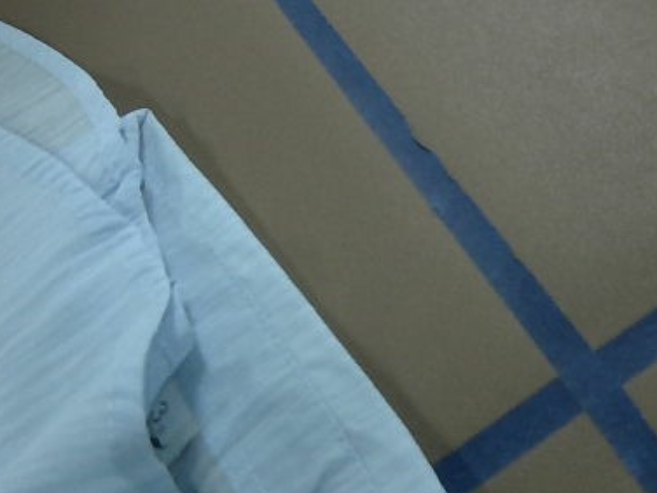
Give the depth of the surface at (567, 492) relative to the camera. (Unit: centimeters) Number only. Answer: 17.6
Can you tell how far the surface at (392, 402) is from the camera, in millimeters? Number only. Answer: 201
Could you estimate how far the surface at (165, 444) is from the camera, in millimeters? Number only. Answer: 222
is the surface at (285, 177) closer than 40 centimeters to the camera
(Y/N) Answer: Y
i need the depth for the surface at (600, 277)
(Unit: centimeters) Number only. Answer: 19.1
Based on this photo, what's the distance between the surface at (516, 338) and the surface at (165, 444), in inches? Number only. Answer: 3.8
